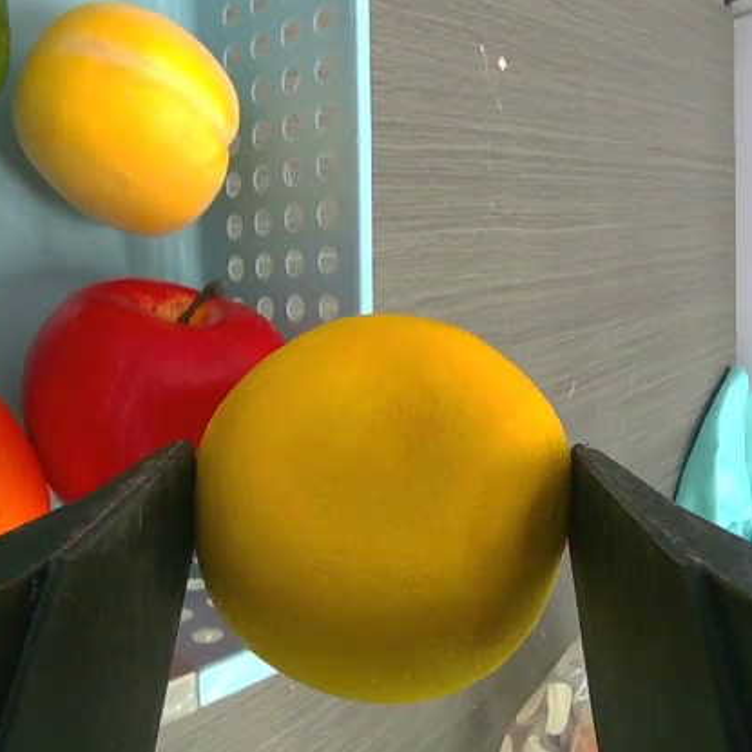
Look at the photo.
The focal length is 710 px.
> Quick check: width of the yellow-green fruit? Round it. Reply in plain English.
0.07 m wide.
> Depth estimate for the yellow-green fruit, please. Round it. Reply in plain English.
Around 0.12 m.
